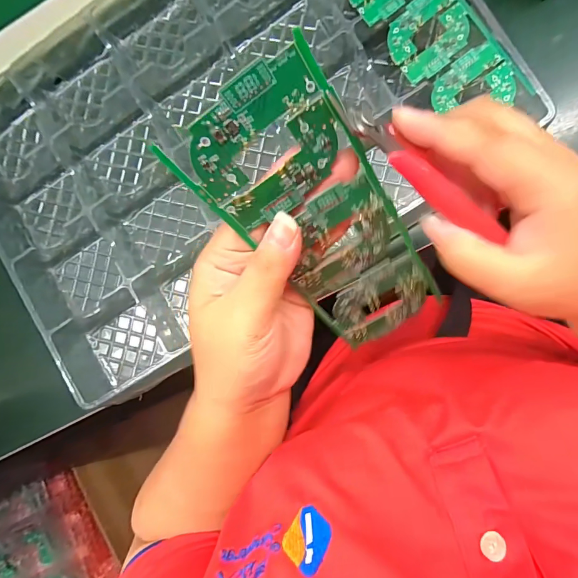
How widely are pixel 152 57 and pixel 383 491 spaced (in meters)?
0.41

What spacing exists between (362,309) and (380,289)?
0.02 meters

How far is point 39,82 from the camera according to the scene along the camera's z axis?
383 mm

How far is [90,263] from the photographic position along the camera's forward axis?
379 millimetres

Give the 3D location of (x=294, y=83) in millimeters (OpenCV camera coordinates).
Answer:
(4, -76, 136)

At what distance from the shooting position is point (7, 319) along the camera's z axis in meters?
0.47

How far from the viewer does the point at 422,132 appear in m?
0.15

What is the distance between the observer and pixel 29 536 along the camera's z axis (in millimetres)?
638

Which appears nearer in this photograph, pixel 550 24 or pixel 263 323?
pixel 263 323

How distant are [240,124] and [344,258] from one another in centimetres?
8.4

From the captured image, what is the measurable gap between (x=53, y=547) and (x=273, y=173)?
762 millimetres

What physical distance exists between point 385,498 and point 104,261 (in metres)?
0.33

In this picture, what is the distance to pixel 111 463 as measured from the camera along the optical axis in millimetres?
704

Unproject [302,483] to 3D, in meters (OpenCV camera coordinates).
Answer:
(0.010, 0.112, 0.202)

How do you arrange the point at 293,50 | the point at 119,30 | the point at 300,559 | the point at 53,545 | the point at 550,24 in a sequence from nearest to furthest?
1. the point at 293,50
2. the point at 300,559
3. the point at 550,24
4. the point at 119,30
5. the point at 53,545

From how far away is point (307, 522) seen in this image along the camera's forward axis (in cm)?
18.5

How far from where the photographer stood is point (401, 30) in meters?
0.27

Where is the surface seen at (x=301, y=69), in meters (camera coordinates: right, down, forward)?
(0.006, -0.080, 0.133)

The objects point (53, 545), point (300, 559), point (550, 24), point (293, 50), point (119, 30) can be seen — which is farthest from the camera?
point (53, 545)

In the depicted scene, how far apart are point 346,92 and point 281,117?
0.21 m

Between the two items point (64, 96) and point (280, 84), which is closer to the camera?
point (280, 84)

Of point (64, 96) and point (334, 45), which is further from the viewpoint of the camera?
point (64, 96)

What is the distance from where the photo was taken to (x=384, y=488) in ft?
0.60
